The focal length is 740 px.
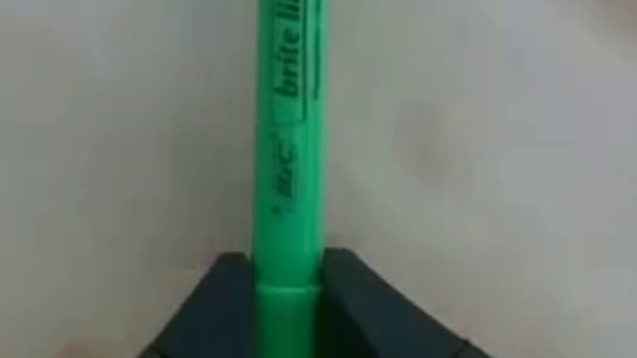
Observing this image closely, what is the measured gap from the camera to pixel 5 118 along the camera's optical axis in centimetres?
11.6

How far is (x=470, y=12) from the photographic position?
0.414 feet

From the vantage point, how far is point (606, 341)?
5.13 inches

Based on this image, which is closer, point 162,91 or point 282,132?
point 282,132

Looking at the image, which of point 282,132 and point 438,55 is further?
point 438,55

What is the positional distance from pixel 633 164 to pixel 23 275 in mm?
103

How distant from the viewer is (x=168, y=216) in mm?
120

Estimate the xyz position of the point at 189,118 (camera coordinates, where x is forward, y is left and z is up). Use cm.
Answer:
(12.0, 2.2, 1.0)

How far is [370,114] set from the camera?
0.408ft

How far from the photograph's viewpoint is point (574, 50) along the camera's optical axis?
0.423 feet

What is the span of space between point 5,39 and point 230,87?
0.124 feet

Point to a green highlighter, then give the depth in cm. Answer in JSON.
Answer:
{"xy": [289, 12], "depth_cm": 9.7}

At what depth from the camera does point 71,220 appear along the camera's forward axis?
0.385 feet

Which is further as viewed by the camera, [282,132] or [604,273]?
[604,273]

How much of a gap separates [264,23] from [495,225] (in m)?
0.06

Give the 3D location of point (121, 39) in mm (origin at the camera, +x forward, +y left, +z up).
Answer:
(118, 33, 23)

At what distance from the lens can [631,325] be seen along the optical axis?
0.13 m

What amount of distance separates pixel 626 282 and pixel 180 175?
3.04 inches
